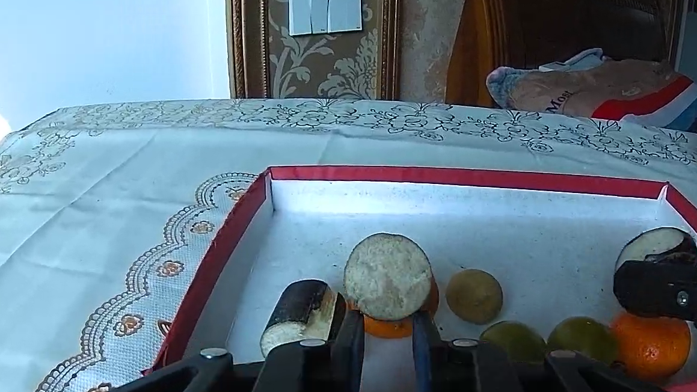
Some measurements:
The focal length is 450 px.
At which pixel can you see the red-rimmed tray, and how far away, in mm?
(453, 175), 316 mm

Point to the patterned tablecloth, then give the depth in mm.
(91, 198), 332 mm

Quick one: depth of the dark eggplant chunk located at (389, 276)?
156 mm

